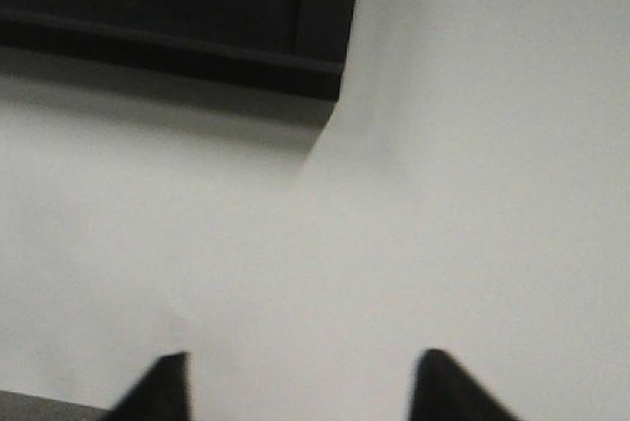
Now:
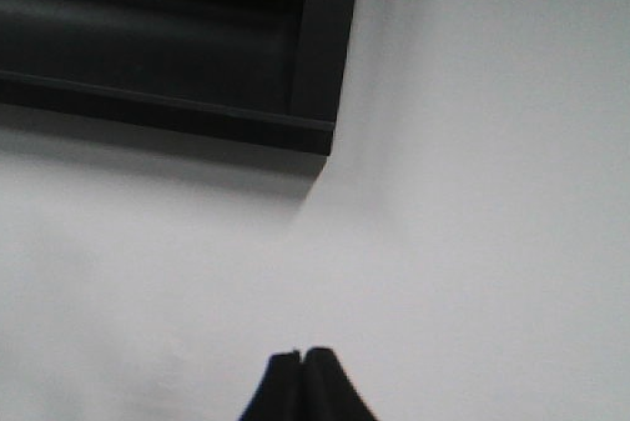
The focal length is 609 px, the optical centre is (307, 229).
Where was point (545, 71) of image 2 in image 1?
[573, 7]
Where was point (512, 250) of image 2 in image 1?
[531, 203]
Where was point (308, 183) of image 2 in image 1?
[315, 133]
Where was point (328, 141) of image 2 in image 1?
[336, 86]
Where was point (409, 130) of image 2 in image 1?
[423, 74]
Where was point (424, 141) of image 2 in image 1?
[440, 86]
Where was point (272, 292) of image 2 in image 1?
[277, 249]
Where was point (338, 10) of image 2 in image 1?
out of view
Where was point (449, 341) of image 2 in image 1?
[463, 299]
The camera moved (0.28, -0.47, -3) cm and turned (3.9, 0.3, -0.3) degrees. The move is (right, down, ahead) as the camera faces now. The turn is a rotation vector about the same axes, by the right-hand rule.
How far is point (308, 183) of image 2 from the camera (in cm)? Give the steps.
Same point in image 1: (315, 133)
Lens distortion: small
Without the rotation = (315, 133) rotated by (-3.9, -0.3, 0.3) degrees = (312, 175)
Disparity in y = 175 - 183 = -8 px, too small to triangulate
Estimated depth ≈ 53.7 cm
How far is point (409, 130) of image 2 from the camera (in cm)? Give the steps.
Same point in image 1: (423, 74)
Lens distortion: small
Without the rotation = (423, 74) rotated by (-3.9, -0.3, 0.3) degrees = (419, 118)
Disparity in y = 118 - 130 = -12 px
Pixels from centre = 118 - 229 = -111 px
Depth = (focal length × move down - pixels from centre × move ahead) / disparity = (609 × (-0.47) - (-111) × (-3)) / (-12) = (-286.23 - 333) / (-12) = -619.23 / (-12) = 51.6 cm
